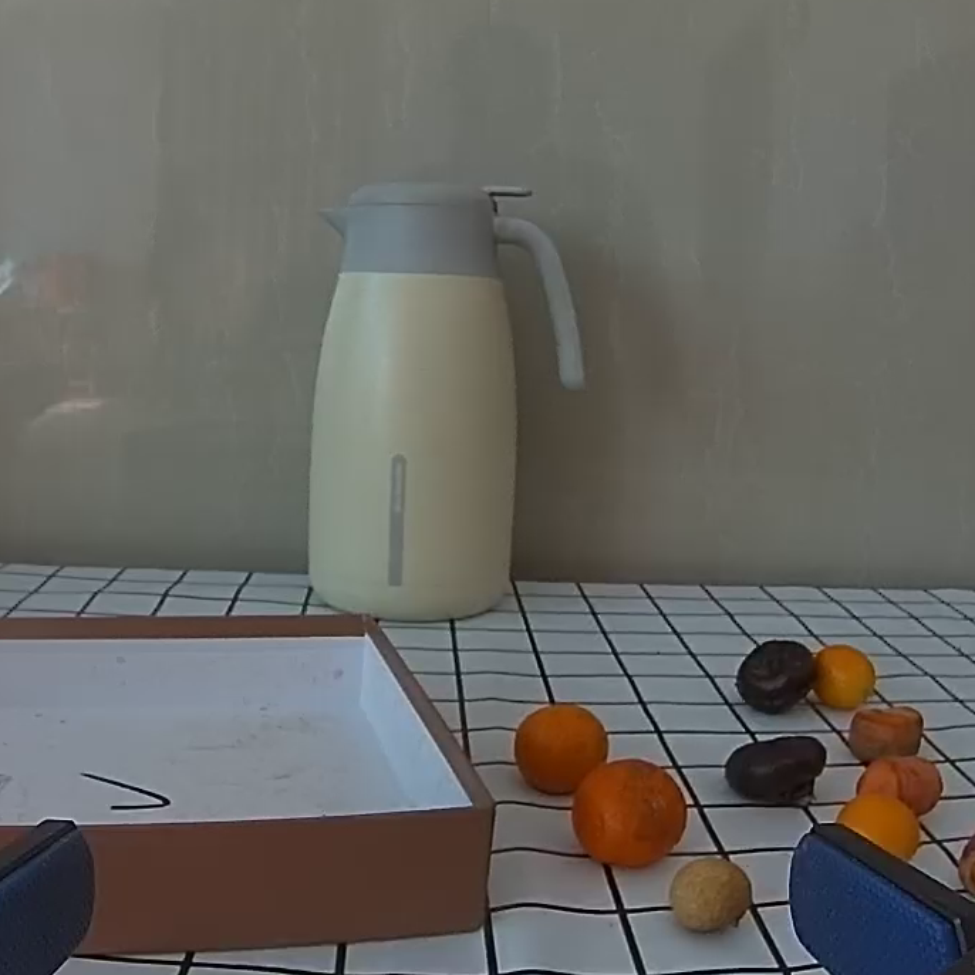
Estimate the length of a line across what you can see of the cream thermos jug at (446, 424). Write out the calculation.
Actual size ≈ 27.2 cm
Endpoints: (438, 619), (457, 186)
Size in the image = √((457 − 438)² + (619 − 186)²) = 433 px
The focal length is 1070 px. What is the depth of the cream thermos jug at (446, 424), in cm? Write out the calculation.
Distance = focal length × actual size / size in the image = 1070 × 27.2 / 433 = 67.2 cm
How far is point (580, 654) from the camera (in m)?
0.629
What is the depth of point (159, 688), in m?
0.503
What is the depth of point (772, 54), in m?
0.725
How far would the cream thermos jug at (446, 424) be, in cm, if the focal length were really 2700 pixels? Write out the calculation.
Distance = focal length × actual size / size in the image = 2700 × 27.2 / 433 = 169.6 cm
